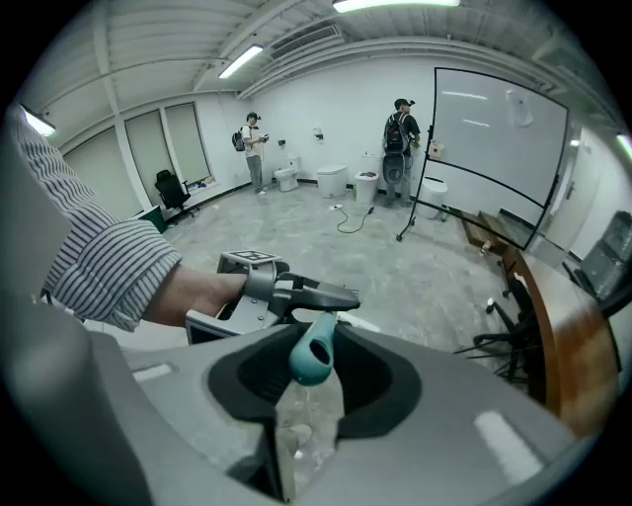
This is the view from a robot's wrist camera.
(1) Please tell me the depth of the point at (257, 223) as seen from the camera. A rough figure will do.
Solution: 78 inches
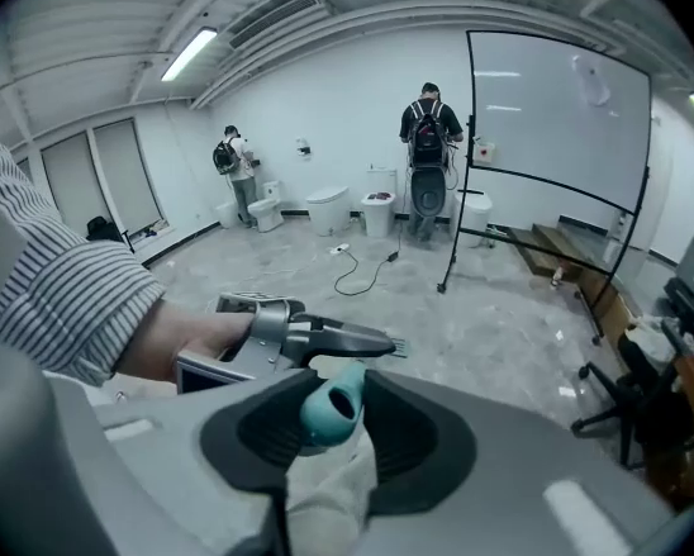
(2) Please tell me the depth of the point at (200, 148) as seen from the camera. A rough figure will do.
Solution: 109 inches
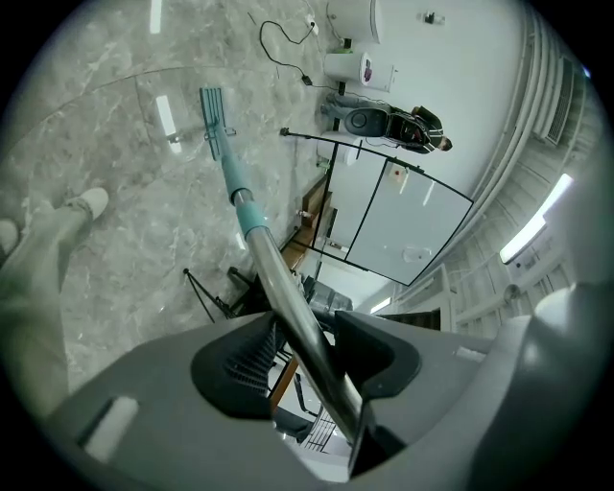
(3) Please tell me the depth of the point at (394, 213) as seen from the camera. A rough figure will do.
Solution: 48 inches
